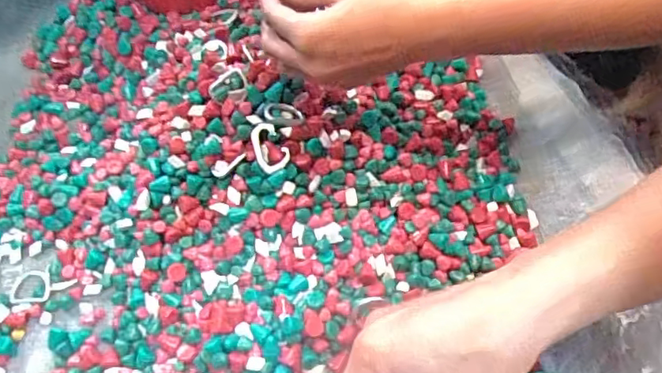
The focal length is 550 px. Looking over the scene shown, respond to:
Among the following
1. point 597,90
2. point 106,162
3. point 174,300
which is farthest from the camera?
point 597,90

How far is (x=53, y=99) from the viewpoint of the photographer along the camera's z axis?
526mm

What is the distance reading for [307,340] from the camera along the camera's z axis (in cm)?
40.1

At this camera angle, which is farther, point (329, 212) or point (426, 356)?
point (329, 212)

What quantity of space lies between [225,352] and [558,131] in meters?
0.35

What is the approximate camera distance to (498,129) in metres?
0.50

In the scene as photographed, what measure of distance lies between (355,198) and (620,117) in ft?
1.24

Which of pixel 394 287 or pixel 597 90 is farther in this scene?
pixel 597 90

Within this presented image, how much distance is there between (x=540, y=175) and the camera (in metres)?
0.48

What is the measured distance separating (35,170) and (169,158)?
5.18 inches

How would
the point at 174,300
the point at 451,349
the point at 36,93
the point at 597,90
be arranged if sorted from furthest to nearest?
the point at 597,90 > the point at 36,93 > the point at 174,300 > the point at 451,349

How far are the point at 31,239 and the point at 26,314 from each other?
6.3 cm

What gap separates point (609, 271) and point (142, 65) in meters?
0.46

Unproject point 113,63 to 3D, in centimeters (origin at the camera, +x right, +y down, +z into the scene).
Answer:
(-21.5, -12.2, 54.1)

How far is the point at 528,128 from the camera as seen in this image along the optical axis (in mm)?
507

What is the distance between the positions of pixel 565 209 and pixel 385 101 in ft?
0.58

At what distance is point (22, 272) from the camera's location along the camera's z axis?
0.44 m

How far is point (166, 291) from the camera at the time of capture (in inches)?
16.32

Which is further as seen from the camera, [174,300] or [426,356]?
[174,300]

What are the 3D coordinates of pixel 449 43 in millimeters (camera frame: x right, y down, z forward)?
(76, -91, 348)

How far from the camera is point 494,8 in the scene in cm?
33.3

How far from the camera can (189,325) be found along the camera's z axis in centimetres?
41.3

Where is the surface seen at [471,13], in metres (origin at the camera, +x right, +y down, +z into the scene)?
(0.086, -0.106, 0.335)
